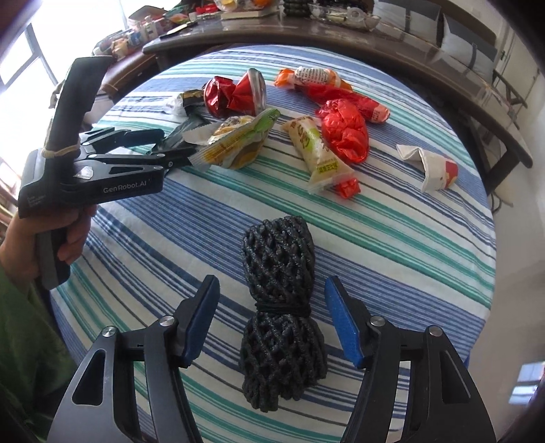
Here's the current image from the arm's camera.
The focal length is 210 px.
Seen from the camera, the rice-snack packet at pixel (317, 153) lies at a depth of 16 cm.
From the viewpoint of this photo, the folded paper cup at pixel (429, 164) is 16 cm away.
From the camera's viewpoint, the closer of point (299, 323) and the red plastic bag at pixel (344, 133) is point (299, 323).
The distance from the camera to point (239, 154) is 16 cm.
